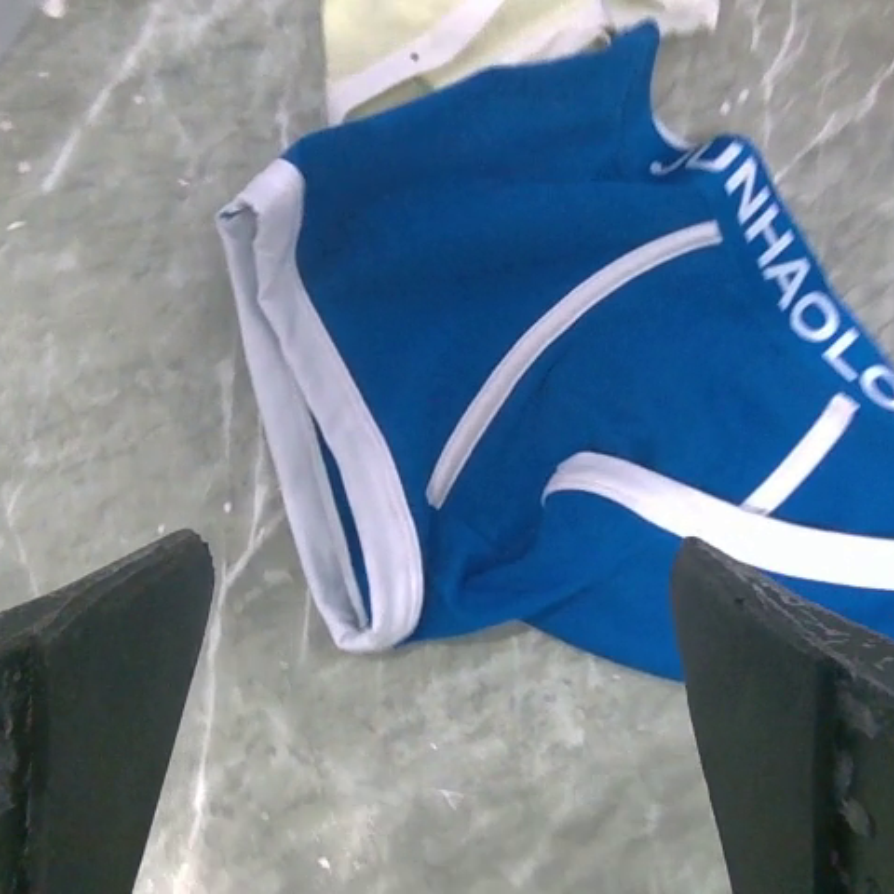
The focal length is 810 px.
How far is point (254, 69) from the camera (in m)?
0.294
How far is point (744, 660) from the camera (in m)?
0.108
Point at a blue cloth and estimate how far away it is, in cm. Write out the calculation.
Pixel: (578, 380)
Edges: (291, 516), (876, 348)
Size in pixels = sqrt((876 - 291)^2 + (516 - 348)^2) = 609 px
Real size ≈ 23.5 cm
Depth = focal length * real size / size in pixels = 810 * 23.5 / 609 = 31.3 cm
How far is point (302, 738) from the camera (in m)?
0.276
